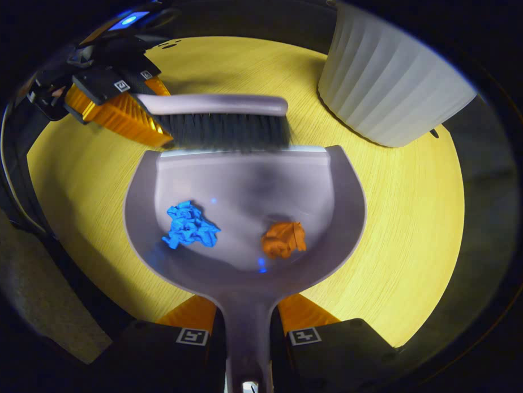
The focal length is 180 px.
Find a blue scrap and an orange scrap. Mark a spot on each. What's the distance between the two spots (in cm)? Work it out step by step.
Blue scrap: at (191, 228), depth ≈ 15.9 cm
Orange scrap: at (282, 240), depth ≈ 15.2 cm
Offset across the image ≈ 8.2 cm
Depth offset = 15.9 − 15.2 = 0.7 cm
Straight-line distance = √(offset across the image² + depth offset²) = √(8.2² + 0.7²) = 8.2 cm
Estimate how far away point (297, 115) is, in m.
0.213
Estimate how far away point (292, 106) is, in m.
0.216
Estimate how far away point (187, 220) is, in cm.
16.1
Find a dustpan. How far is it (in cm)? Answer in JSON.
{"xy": [257, 189], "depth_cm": 16.9}
